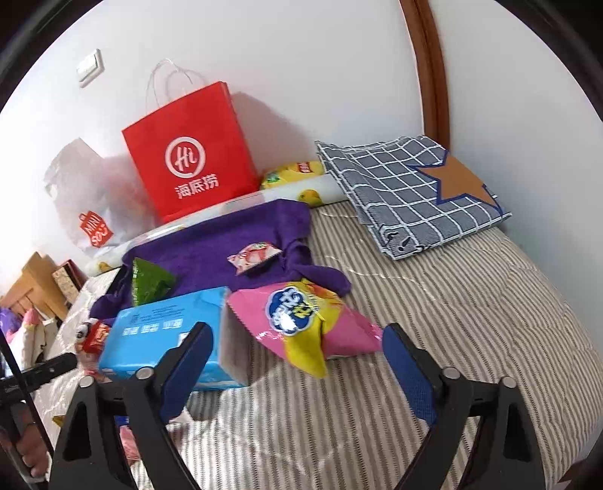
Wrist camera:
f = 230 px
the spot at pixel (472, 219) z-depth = 10.1 in
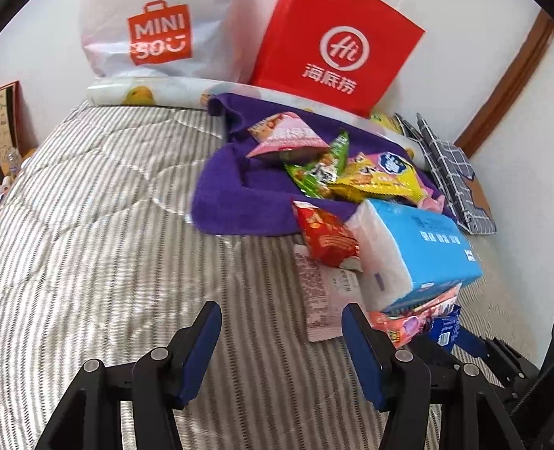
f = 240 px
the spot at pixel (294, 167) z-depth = 10.0 in
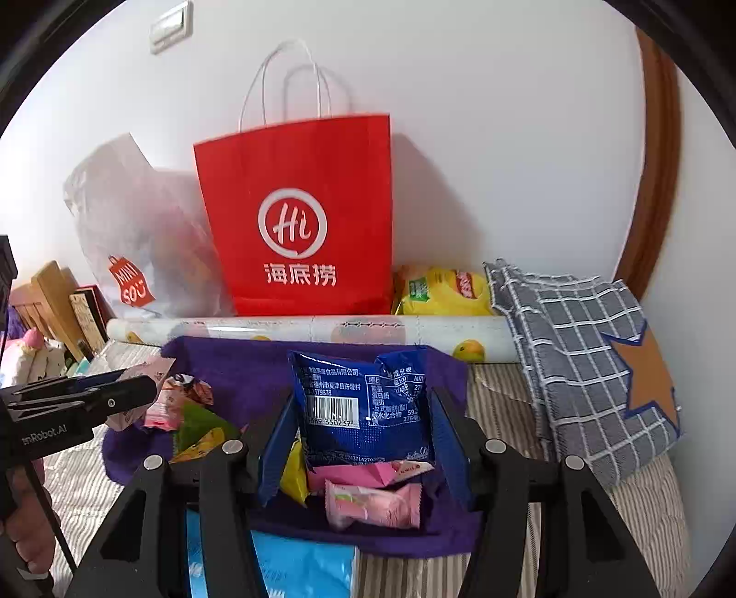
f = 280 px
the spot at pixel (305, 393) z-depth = 3.9 in
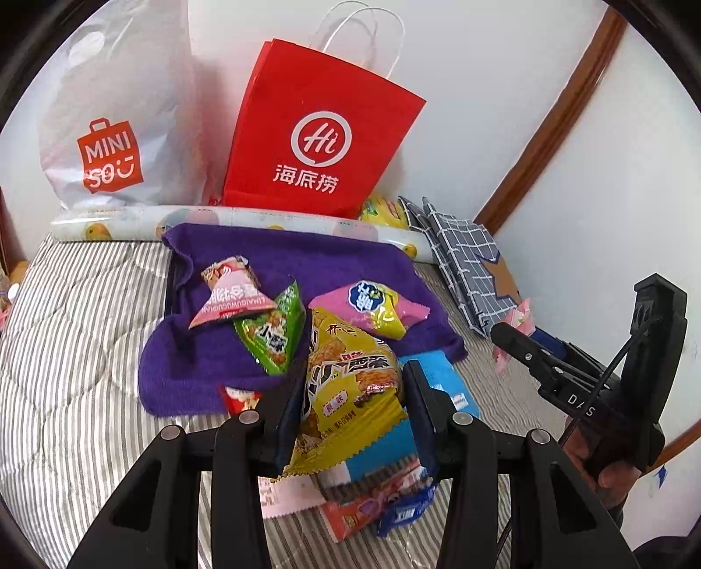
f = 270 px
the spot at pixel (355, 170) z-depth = 14.6 in
